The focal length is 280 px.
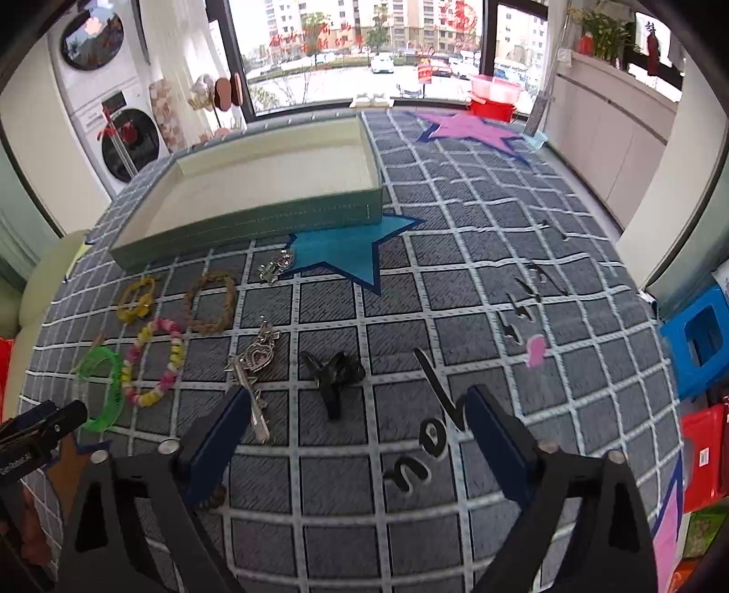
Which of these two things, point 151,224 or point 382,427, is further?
point 151,224

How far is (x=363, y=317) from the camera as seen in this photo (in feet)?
0.591

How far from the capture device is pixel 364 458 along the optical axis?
133 mm

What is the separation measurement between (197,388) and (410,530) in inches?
6.09

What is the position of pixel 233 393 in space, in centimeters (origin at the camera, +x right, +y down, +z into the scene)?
(-4.6, 3.1, 9.4)

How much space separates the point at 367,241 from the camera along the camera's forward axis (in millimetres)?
218

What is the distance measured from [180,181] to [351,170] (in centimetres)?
26.7

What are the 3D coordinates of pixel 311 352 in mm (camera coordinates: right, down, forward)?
(-28, 25, 169)

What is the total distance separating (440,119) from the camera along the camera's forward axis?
1.232 ft

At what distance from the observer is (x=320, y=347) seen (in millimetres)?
171

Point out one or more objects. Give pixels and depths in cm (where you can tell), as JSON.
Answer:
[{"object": "green tray", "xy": [255, 224], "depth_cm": 21.5}, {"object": "blue star", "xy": [346, 251], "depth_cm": 21.4}, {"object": "blue stool", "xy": [702, 342]}]

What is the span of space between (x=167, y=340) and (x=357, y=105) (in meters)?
1.859

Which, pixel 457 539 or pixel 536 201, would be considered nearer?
pixel 457 539

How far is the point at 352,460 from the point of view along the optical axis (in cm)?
13.3

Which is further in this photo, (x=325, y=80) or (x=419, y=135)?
(x=325, y=80)

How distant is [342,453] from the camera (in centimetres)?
13.6

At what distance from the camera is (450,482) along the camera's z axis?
0.121 meters

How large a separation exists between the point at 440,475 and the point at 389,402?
0.166 feet
